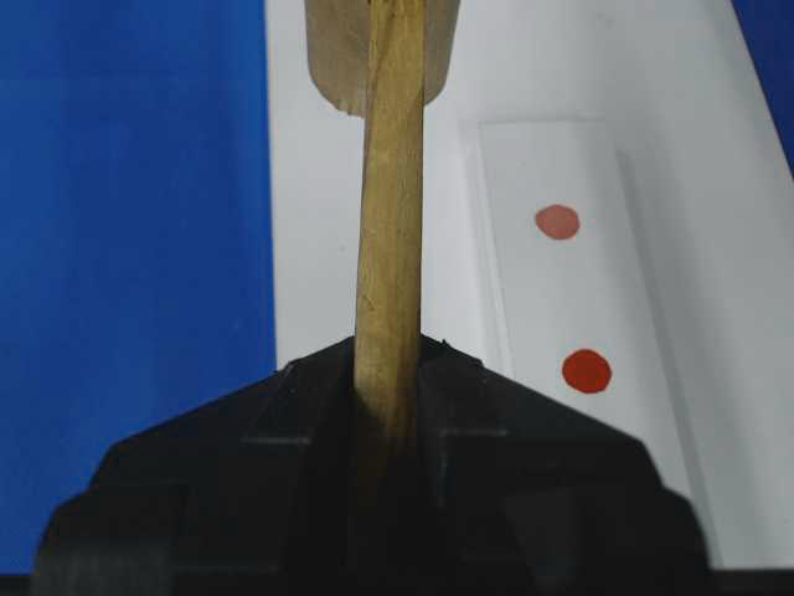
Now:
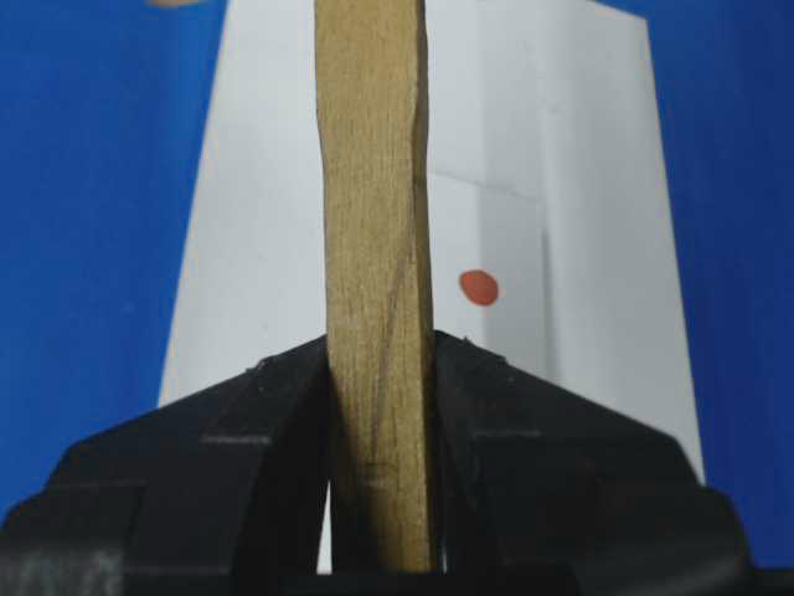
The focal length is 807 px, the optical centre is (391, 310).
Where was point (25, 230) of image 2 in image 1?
[132, 274]
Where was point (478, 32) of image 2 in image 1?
out of view
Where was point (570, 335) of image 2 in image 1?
[671, 248]
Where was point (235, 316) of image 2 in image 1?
[327, 306]
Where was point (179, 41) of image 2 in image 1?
[231, 69]
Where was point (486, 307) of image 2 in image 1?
[568, 240]
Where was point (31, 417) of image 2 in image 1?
hidden
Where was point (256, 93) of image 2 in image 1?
[309, 96]
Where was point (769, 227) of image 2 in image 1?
out of view
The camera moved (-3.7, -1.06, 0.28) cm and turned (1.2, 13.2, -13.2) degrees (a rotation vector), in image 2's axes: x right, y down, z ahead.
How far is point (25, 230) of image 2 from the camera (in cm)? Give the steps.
Same point in image 1: (132, 274)
Lens distortion: small
With the camera's turn undone = (132, 274) rotated by (-1.2, -13.2, 13.2) degrees = (-76, 201)
Shift in x = -76 - 25 = -101 px
Pixels from centre = -76 - 391 = -467 px
Depth = (focal length · move right - pixels from centre · move ahead) / shift = (807 · (-3.7) - (-467) · 0.28) / (-101) = (-2985.9 - (-130.76)) / (-101) = -2855.14 / (-101) = 28.3 cm
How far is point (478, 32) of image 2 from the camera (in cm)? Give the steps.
Same point in image 1: out of view, so can't triangulate
Depth ≈ 38.9 cm
